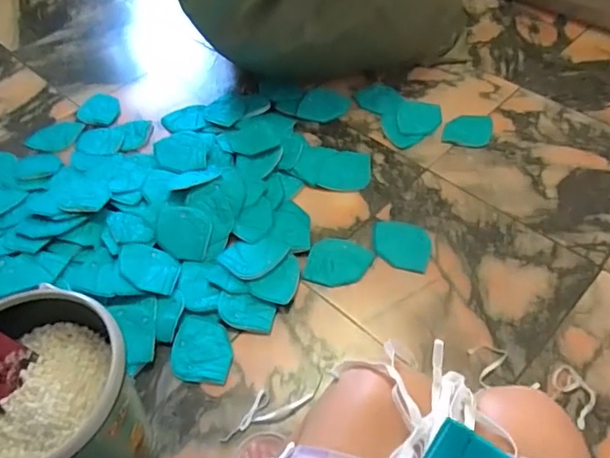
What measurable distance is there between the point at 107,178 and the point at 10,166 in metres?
0.27

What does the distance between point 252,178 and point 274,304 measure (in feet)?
1.00

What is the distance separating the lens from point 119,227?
3.557 ft

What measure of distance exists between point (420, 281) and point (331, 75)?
612 mm

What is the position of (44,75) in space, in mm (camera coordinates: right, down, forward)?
(-716, -423, 1507)

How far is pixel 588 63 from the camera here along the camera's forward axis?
1.43 metres

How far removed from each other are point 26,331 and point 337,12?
0.90 metres

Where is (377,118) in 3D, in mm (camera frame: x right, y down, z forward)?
(175, -266, 1321)

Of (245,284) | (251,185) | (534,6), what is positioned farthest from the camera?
(534,6)

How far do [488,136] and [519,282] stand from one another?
40.6 centimetres

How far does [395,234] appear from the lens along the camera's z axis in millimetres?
1089

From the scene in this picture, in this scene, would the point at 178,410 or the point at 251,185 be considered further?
the point at 251,185

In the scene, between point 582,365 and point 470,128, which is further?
point 470,128

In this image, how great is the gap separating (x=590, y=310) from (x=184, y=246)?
75.9cm

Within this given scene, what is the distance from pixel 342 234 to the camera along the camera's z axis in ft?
3.66

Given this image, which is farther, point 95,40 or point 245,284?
point 95,40

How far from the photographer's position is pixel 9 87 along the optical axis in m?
1.48

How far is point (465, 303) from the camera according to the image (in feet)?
3.24

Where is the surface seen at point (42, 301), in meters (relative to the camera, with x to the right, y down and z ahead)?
(-0.361, 0.100, 0.752)

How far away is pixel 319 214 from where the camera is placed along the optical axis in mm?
1138

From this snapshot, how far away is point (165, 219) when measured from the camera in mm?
1110

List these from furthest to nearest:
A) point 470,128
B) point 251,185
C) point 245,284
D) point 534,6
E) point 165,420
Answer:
point 534,6
point 470,128
point 251,185
point 245,284
point 165,420

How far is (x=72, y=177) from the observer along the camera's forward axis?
119.4cm
